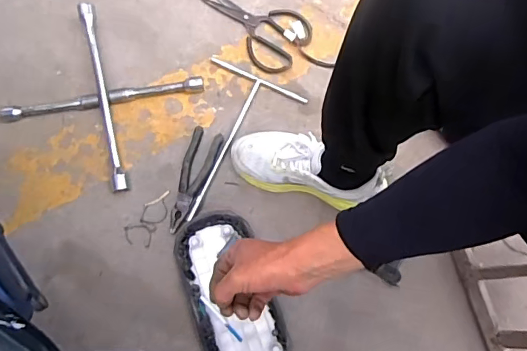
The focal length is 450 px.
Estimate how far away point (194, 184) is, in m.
0.790
